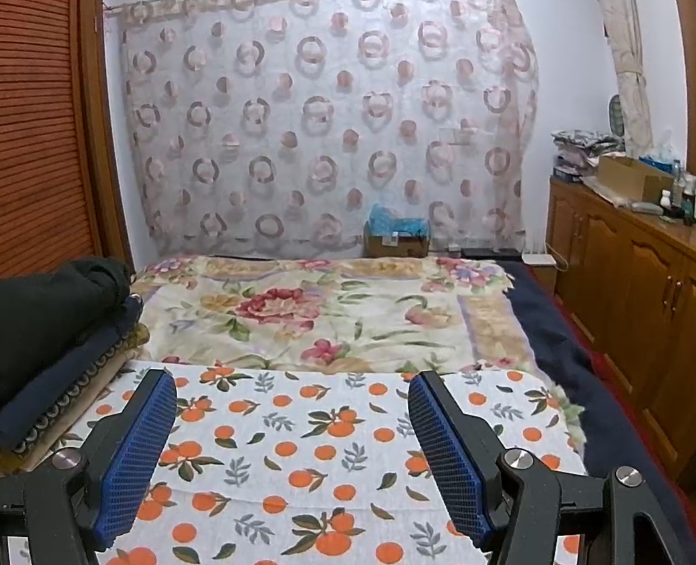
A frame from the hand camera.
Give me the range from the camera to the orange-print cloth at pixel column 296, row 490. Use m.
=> 0.34 m
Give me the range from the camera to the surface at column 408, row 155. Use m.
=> 2.00 m
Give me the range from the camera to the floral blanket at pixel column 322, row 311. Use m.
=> 1.19 m
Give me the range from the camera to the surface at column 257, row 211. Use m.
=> 2.14 m
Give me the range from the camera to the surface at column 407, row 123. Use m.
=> 1.94 m
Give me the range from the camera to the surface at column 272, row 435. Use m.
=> 0.41 m
